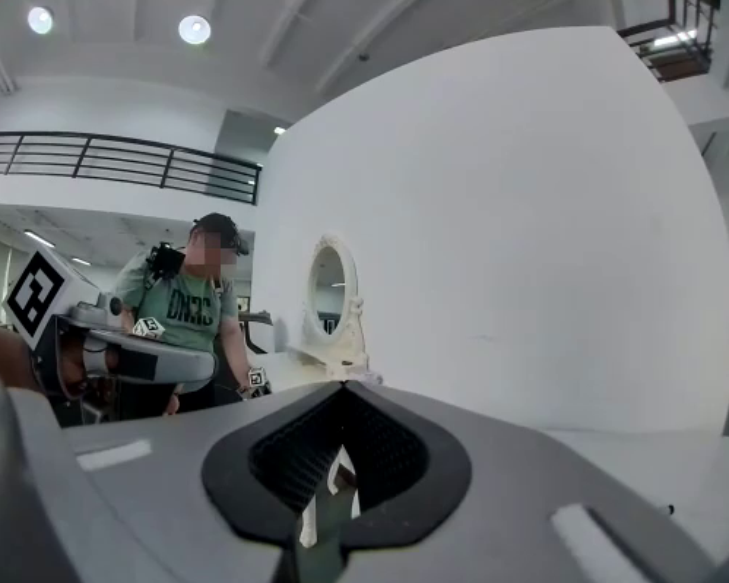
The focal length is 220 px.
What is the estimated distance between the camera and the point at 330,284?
1427mm

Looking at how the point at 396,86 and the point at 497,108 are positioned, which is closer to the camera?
the point at 497,108

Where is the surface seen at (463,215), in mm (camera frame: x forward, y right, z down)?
(743, 364, -272)

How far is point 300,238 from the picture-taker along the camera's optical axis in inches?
70.10

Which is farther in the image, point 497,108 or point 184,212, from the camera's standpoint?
point 184,212

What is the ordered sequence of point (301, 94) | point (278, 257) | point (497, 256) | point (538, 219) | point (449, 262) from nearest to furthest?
point (538, 219), point (497, 256), point (449, 262), point (278, 257), point (301, 94)

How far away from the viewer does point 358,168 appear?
1222mm

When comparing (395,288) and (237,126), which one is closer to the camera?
(395,288)

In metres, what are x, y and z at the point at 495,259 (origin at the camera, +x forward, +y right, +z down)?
(0.660, 0.428, -0.100)

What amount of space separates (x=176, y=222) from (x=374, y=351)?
140.65 inches

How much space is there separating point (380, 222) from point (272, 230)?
1824 millimetres

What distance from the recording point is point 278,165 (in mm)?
2516

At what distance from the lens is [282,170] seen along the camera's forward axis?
2363 mm

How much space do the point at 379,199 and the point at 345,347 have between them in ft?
2.638

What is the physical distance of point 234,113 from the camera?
3.228 m

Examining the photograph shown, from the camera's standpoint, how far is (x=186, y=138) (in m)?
2.593

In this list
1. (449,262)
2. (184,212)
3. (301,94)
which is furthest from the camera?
(301,94)

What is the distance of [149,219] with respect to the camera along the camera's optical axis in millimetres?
2346

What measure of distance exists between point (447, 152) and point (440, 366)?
0.843m

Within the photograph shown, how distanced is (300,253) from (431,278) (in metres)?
1.243

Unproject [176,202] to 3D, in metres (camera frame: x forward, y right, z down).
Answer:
(2.487, -2.814, -1.322)

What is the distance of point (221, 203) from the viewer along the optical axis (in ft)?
9.638

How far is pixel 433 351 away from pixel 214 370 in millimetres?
799
